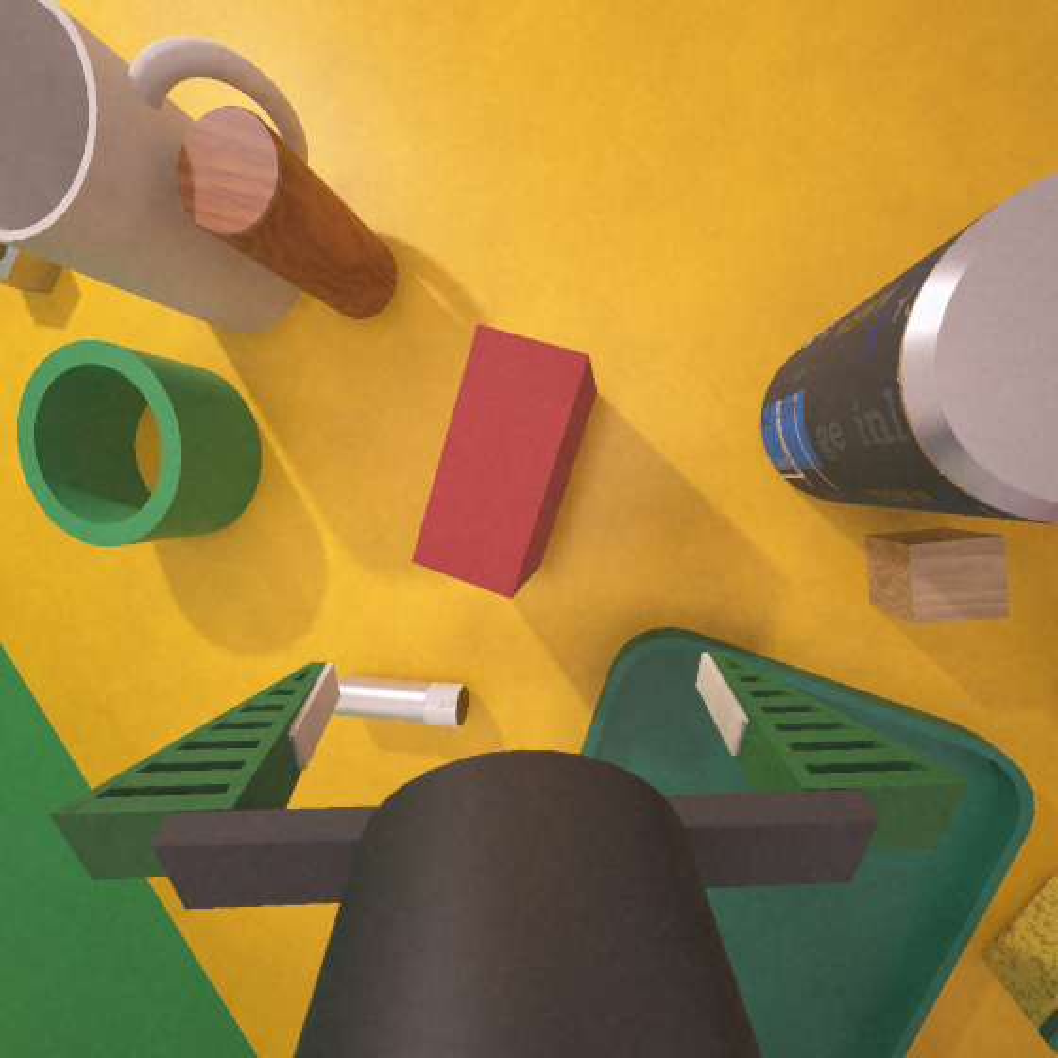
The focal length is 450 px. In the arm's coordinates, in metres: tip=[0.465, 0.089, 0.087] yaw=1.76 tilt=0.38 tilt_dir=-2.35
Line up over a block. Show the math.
Block: pixel (505, 460)
Going straight down, the gripper lands at: (563, 587)
Gap right in the image ≈ -0.013 m
Gap up in the image ≈ 0.061 m
Image right, in the arm's axes = (cos(yaw), sin(yaw)) = (cos(1.76), sin(1.76)) = (-0.188, 0.982)
Image up, in the arm's axes = (-sin(yaw), cos(yaw)) = (-0.982, -0.188)
Move = gap right × image right + gap up × image up = -0.013 × (-0.188, 0.982) + 0.061 × (-0.982, -0.188) = (-0.057, -0.024) m
New position = tip + move = (0.465, 0.089) + (-0.057, -0.024) = (0.408, 0.065) m
Length of the move = √((-0.057)² + (-0.024)²) = 0.062 m
Lined up before moving (within 0.02 m)? 0.062 ≥ 0.02, so no
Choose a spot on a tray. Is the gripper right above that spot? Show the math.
Tray: pixel (839, 936)
Going straight down, the gripper lands at: (563, 587)
Gap right in the image ≈ 0.134 m
Gap up in the image ≈ -0.166 m
Image right, in the arm's axes = (cos(yaw), sin(yaw)) = (cos(1.76), sin(1.76)) = (-0.188, 0.982)
Image up, in the arm's axes = (-sin(yaw), cos(yaw)) = (-0.982, -0.188)
Move = gap right × image right + gap up × image up = 0.134 × (-0.188, 0.982) + (-0.166) × (-0.982, -0.188) = (0.138, 0.163) m
New position = tip + move = (0.465, 0.089) + (0.138, 0.163) = (0.603, 0.252) m
Length of the move = √(0.138² + 0.163²) = 0.214 m
Lined up (within 0.02 m)? 0.214 ≥ 0.02, so no
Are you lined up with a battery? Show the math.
Battery: pixel (403, 701)
Going straight down, the gripper lands at: (563, 587)
Gap right in the image ≈ -0.079 m
Gap up in the image ≈ -0.057 m
Image right, in the arm's axes = (cos(yaw), sin(yaw)) = (cos(1.76), sin(1.76)) = (-0.188, 0.982)
Image up, in the arm's axes = (-sin(yaw), cos(yaw)) = (-0.982, -0.188)
Move = gap right × image right + gap up × image up = -0.079 × (-0.188, 0.982) + (-0.057) × (-0.982, -0.188) = (0.071, -0.067) m
New position = tip + move = (0.465, 0.089) + (0.071, -0.067) = (0.536, 0.022) m
Length of the move = √(0.071² + (-0.067)²) = 0.098 m
Lined up (within 0.02 m)? 0.098 ≥ 0.02, so no
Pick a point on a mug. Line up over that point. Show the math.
Mug: pixel (123, 165)
Going straight down, the gripper lands at: (563, 587)
Gap right in the image ≈ -0.136 m
Gap up in the image ≈ 0.160 m
Image right, in the arm's axes = (cos(yaw), sin(yaw)) = (cos(1.76), sin(1.76)) = (-0.188, 0.982)
Image up, in the arm's axes = (-sin(yaw), cos(yaw)) = (-0.982, -0.188)
Move = gap right × image right + gap up × image up = -0.136 × (-0.188, 0.982) + 0.160 × (-0.982, -0.188) = (-0.132, -0.164) m
New position = tip + move = (0.465, 0.089) + (-0.132, -0.164) = (0.333, -0.075) m
Length of the move = √((-0.132)² + (-0.164)²) = 0.211 m
Lined up before moving (within 0.02 m)? 0.211 ≥ 0.02, so no
